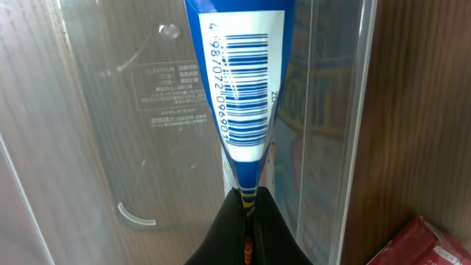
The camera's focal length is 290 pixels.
For someone standing behind the camera and looking the same way, is the container at column 95, row 173 to their right or left?
Left.
Where, left or right, would the container at column 95, row 173 be in a top-bottom flipped copy of the picture?
Left.
